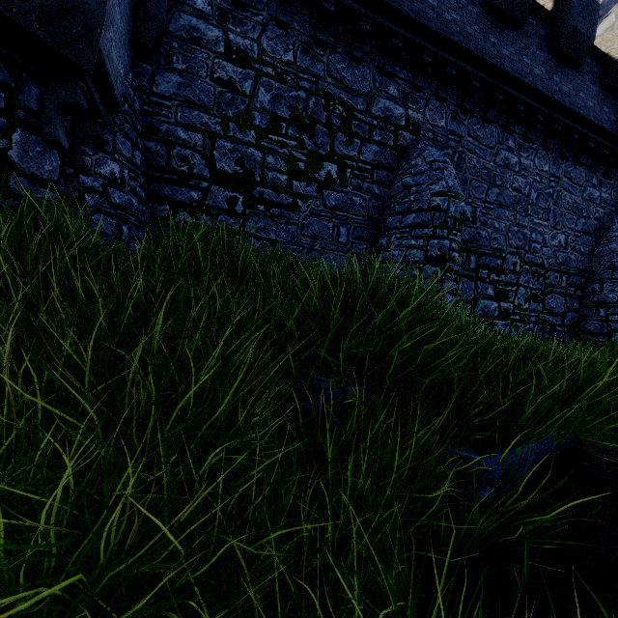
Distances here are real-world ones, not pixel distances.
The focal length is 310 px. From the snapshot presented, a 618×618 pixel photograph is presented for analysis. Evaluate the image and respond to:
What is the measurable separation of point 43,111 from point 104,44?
1387 mm

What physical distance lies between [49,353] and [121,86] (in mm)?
6203

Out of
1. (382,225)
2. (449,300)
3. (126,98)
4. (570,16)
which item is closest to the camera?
(126,98)

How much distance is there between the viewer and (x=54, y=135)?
3.92 m

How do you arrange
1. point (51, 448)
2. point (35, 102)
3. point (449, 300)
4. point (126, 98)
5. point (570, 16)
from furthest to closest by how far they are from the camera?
point (570, 16), point (449, 300), point (126, 98), point (35, 102), point (51, 448)

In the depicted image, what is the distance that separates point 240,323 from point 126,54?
20.4 feet

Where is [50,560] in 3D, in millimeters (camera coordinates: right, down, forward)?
(-904, 880, 1081)

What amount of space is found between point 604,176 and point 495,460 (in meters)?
15.8

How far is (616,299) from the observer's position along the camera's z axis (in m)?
11.9

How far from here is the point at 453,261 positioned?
7.97 metres

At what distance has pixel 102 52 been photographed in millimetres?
4074

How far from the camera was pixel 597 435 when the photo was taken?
3.14m

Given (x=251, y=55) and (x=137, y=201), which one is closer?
(x=137, y=201)

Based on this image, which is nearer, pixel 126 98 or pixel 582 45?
pixel 126 98

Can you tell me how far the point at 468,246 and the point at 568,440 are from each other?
7348 mm

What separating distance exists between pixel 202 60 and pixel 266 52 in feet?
4.95

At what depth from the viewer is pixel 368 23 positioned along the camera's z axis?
25.3 feet

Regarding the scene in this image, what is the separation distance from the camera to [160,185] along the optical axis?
6.57 meters

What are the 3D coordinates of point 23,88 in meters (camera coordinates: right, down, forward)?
(-3.41, -2.64, 3.70)

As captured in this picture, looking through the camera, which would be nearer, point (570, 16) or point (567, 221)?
point (570, 16)

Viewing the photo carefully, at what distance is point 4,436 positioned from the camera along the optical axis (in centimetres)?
123

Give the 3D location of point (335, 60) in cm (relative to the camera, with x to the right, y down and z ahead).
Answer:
(67, -630, 782)

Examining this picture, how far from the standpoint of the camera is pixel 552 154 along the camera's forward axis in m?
11.2
